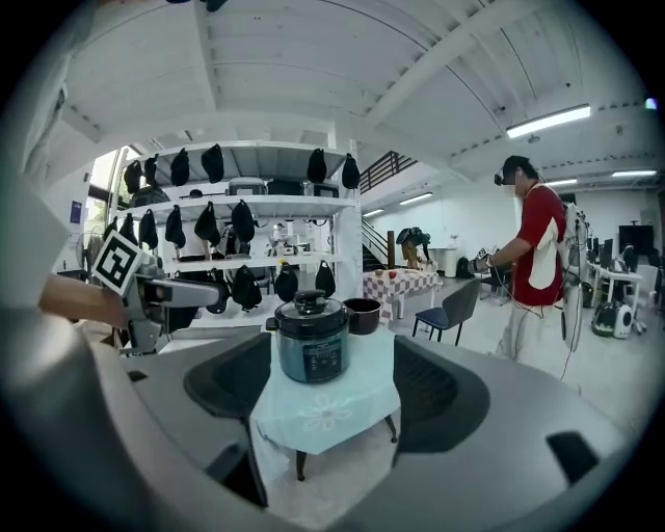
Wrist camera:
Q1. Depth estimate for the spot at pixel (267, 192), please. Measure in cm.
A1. 110.5

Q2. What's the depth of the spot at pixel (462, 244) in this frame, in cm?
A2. 330.4

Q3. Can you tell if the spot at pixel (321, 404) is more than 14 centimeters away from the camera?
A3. Yes

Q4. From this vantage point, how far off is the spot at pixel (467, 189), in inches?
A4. 119.4

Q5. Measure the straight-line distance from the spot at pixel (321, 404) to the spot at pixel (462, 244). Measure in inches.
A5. 179.7

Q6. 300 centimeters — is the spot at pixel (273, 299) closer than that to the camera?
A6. Yes

